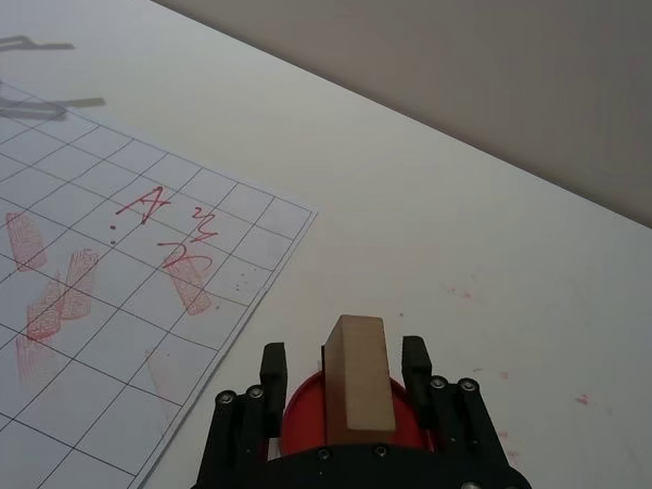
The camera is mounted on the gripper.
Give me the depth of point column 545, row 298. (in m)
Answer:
0.280 m.
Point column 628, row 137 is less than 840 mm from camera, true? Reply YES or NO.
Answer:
YES.
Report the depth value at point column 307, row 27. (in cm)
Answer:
41.3 cm.
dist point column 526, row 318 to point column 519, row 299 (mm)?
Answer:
14 mm.
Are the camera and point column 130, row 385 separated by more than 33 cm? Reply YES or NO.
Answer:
NO.
